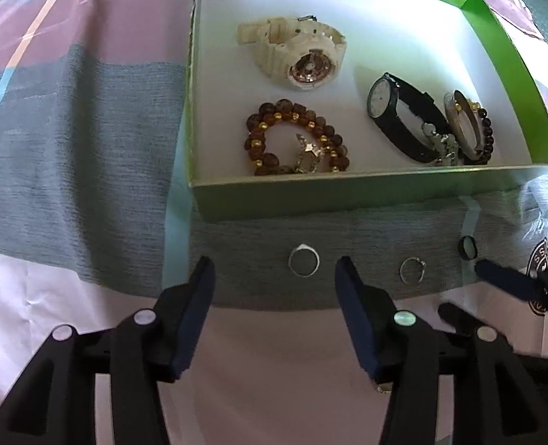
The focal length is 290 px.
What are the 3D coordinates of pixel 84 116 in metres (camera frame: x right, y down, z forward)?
(-0.126, -0.066, 0.154)

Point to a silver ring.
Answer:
(303, 259)

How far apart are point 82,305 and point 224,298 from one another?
0.287 feet

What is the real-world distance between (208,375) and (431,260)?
0.537 ft

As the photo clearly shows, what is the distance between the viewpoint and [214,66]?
0.599 feet

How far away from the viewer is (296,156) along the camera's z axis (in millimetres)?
178

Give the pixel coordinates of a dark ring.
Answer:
(467, 248)

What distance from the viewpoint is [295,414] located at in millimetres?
152

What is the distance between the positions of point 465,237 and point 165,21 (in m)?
0.295

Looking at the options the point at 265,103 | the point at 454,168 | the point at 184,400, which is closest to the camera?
the point at 454,168

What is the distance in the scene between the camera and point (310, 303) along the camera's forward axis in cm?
16.6

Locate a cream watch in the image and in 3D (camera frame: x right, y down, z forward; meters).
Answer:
(297,48), at (0.015, -0.105, 0.154)

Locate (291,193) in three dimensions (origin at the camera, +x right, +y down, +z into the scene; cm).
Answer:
(0.7, -1.2, 11.7)

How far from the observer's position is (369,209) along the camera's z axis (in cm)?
18.1

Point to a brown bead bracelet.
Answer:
(292,138)

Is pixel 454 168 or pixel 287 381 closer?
pixel 454 168

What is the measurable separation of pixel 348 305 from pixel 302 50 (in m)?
0.145

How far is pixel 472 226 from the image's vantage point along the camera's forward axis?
19.4cm

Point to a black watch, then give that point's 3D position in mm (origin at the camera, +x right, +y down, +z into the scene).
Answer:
(395,115), at (81, -69, 172)

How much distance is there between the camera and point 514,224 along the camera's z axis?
19.5 centimetres

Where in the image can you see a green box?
(368, 190)

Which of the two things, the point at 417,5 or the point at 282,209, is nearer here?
the point at 282,209

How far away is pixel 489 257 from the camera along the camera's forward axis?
196 mm
